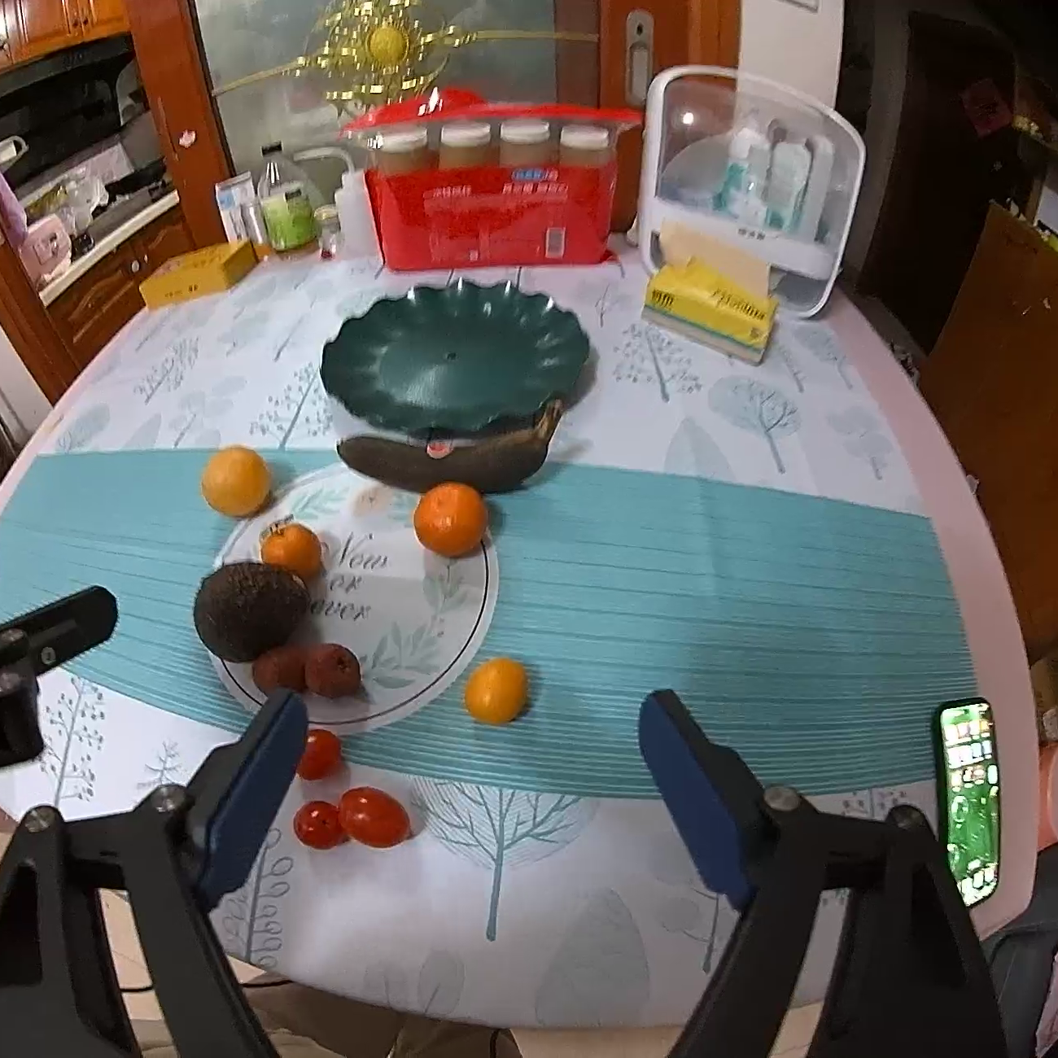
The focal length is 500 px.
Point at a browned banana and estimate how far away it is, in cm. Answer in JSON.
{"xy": [496, 465], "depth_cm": 32.0}
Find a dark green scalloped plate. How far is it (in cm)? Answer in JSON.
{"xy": [460, 358], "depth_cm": 42.3}
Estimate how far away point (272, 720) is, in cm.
9.9
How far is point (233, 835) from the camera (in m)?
0.07
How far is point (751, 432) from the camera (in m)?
0.37
